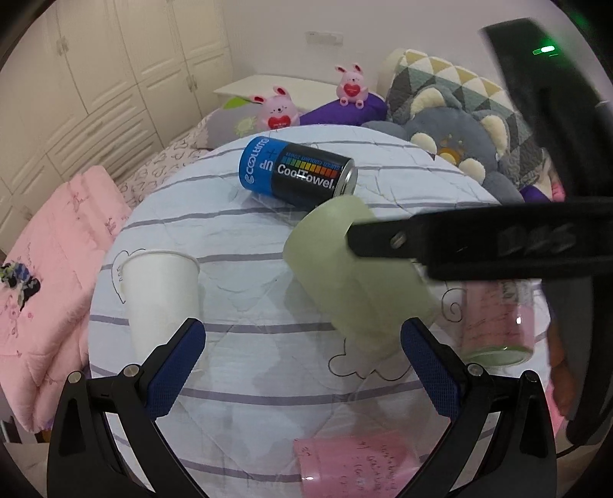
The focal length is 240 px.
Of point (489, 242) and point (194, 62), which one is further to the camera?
point (194, 62)

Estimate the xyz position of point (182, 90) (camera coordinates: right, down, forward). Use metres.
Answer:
(-0.897, -1.219, 1.310)

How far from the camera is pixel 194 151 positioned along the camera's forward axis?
110.6 cm

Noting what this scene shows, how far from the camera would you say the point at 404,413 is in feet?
0.450

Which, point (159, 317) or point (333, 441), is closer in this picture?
point (333, 441)

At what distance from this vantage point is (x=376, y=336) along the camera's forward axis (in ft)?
0.428

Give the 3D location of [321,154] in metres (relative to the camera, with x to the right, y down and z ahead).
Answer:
(0.019, -0.091, 0.209)

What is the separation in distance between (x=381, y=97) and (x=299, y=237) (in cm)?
92.9

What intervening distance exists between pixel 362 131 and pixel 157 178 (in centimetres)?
109.7

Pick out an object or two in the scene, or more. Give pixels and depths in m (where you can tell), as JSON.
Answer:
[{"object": "pale green cup", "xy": [356, 275], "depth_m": 0.135}, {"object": "white paper cup", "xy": [161, 295], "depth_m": 0.142}, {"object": "round striped table", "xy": [268, 383], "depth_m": 0.160}, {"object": "pink glass", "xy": [498, 321]}, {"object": "pink cup", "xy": [356, 463]}]

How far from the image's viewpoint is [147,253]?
14.6 centimetres

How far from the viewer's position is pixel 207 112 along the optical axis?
5.252 feet

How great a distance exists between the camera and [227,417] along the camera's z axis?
0.469 ft

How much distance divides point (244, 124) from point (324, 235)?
0.987m

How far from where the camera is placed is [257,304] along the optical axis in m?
0.196

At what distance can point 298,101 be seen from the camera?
0.980 meters

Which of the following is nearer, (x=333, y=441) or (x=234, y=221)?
(x=333, y=441)

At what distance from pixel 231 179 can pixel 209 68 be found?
5.991 ft
